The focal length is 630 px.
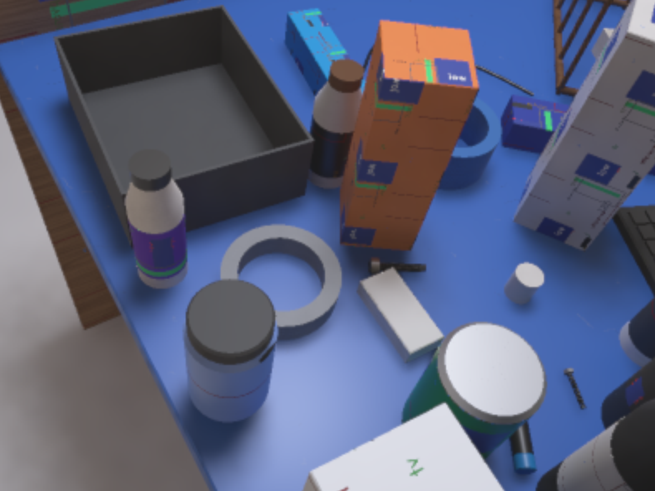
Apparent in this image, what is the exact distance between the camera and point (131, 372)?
46.31 inches

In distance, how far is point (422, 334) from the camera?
53.4 cm

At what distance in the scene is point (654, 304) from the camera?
21.23 inches

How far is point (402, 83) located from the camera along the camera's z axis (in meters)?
0.45

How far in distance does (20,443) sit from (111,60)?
744mm

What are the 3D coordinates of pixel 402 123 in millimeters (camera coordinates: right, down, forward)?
(56, -91, 479)

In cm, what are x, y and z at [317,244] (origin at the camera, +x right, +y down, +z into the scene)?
(-0.9, -0.1, 56.8)

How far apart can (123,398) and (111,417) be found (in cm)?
3.8

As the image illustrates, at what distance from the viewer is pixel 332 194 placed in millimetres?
638

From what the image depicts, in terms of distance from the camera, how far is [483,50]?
81.4cm

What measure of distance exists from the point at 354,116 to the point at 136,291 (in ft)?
0.81

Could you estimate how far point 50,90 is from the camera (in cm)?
67.1

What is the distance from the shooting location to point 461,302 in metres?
0.58

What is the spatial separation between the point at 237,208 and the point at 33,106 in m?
0.25

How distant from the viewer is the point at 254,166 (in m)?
0.56

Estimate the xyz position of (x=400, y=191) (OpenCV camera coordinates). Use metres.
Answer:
(0.061, -0.045, 0.540)

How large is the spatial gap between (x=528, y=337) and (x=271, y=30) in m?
0.47
